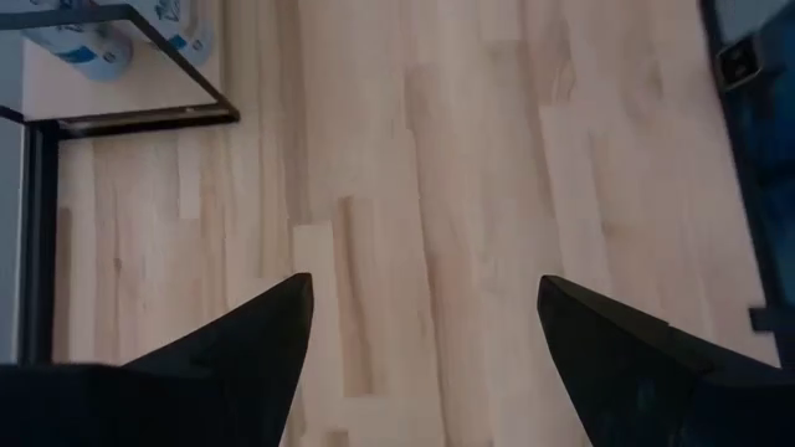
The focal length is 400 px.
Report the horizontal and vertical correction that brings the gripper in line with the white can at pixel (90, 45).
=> 29 centimeters to the left, 9 centimeters up
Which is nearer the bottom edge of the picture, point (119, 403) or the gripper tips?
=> point (119, 403)
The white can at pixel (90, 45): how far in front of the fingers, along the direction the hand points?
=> 29 centimeters
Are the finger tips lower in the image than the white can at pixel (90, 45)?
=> yes
